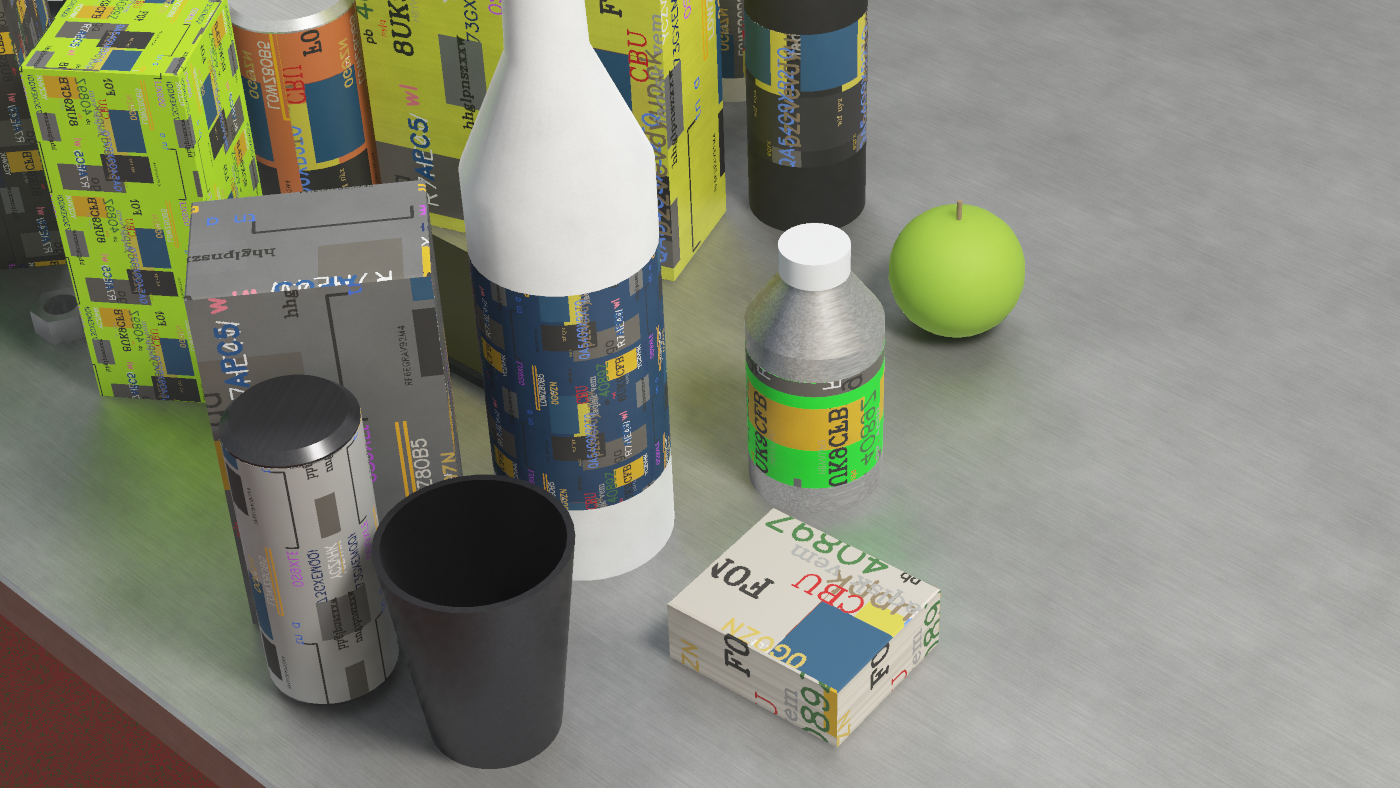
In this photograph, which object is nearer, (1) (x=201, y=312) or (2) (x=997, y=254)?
(1) (x=201, y=312)

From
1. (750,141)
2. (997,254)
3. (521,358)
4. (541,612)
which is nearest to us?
(541,612)

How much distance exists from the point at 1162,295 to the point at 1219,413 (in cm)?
9.1

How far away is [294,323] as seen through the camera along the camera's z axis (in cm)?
89.3

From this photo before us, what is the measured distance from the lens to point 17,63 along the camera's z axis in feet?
3.674

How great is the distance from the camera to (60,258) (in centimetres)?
119.0

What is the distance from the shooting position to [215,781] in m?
0.955

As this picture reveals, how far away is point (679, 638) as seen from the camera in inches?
37.45

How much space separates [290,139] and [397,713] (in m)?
0.350

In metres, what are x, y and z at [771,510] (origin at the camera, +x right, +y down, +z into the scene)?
(0.030, 0.048, 0.984)

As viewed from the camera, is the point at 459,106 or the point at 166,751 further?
the point at 166,751

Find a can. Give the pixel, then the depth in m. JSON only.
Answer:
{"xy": [309, 537], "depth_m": 0.888}

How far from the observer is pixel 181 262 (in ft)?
3.446

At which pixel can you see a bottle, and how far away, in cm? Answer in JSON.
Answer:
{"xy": [815, 377], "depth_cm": 98.1}

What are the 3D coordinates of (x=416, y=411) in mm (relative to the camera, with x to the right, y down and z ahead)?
(-111, 7, 927)

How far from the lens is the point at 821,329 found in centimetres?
97.4

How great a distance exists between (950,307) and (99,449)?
0.395 m

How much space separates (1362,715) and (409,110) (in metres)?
0.539

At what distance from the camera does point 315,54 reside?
3.754 ft
